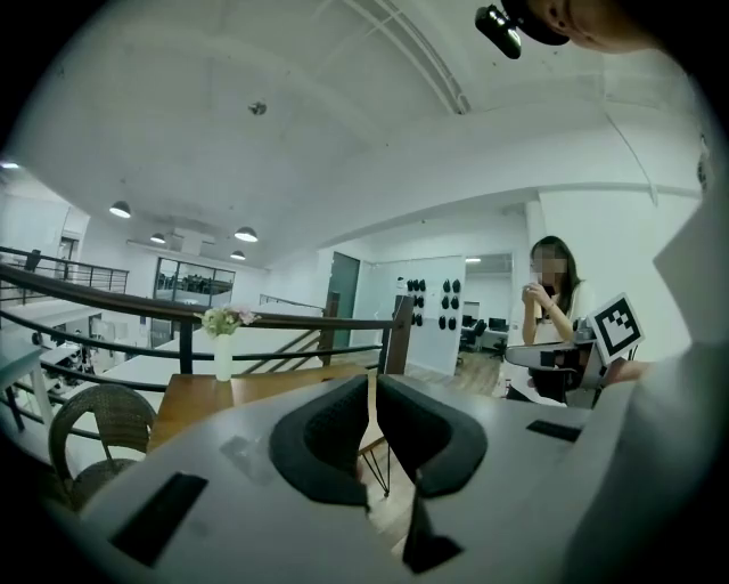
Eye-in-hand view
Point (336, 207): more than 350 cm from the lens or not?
no

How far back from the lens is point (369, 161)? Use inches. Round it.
91 in

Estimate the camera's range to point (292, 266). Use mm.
4640 mm

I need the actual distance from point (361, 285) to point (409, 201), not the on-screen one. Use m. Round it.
3.02 m

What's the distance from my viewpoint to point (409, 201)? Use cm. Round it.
171 cm

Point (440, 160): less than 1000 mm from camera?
no

